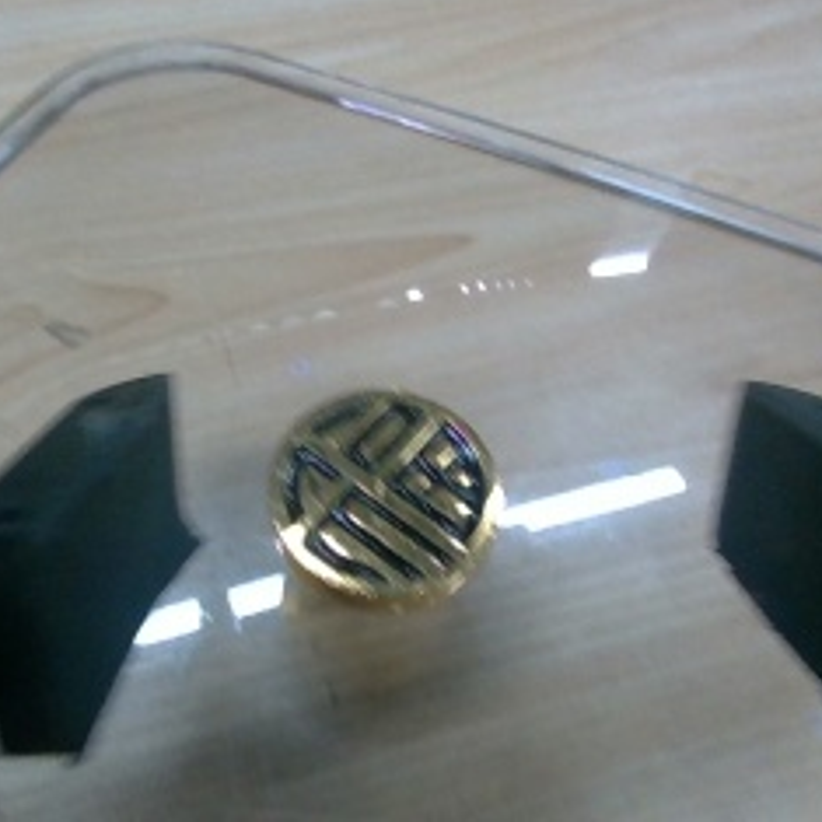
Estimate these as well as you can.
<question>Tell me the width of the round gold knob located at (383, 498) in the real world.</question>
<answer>Roughly 1.2 in.</answer>
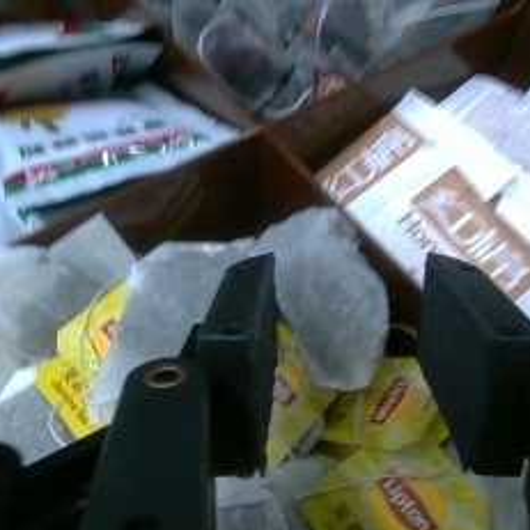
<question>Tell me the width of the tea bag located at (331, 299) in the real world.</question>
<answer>Roughly 0.9 in.</answer>
